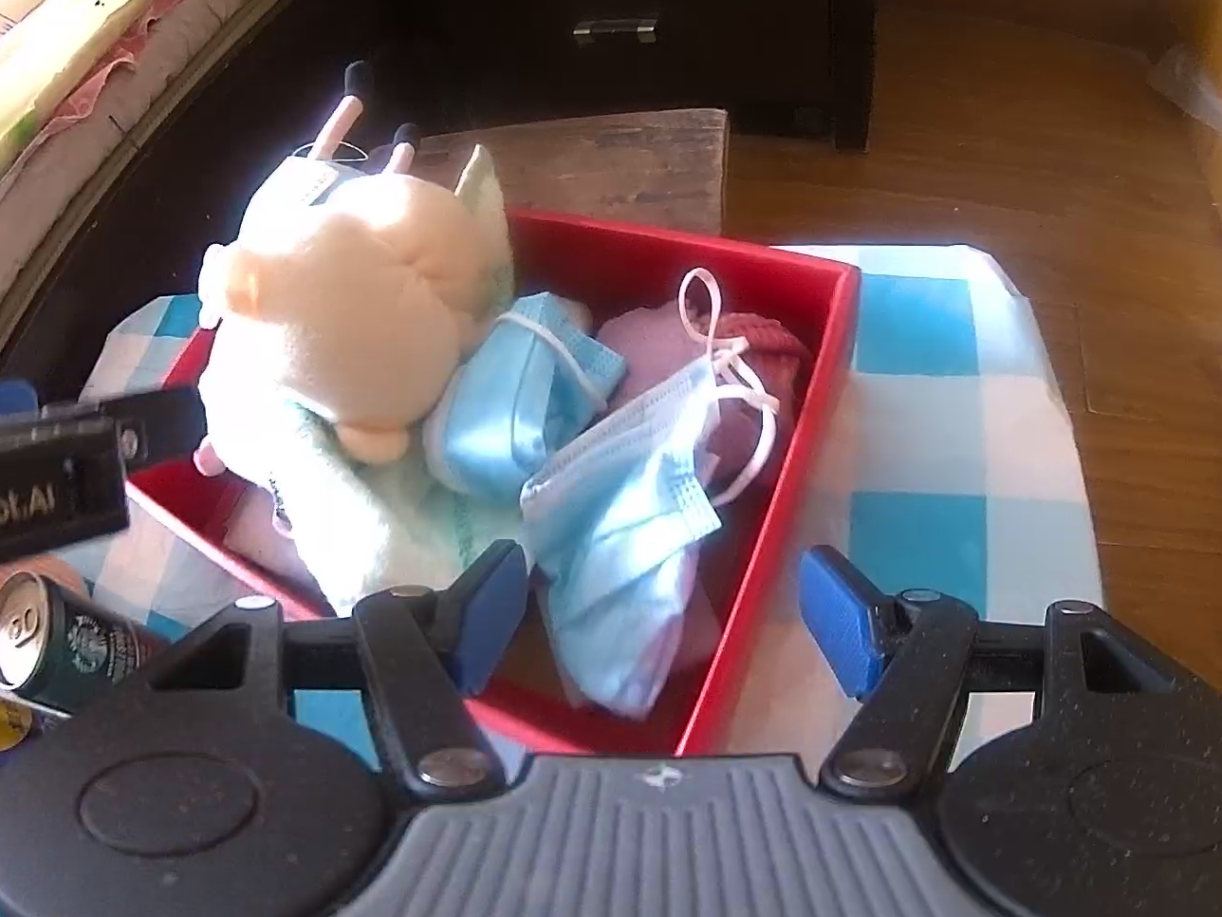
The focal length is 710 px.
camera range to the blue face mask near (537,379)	228 millimeters
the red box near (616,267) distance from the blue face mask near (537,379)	81 millimeters
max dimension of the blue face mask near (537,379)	73 millimeters
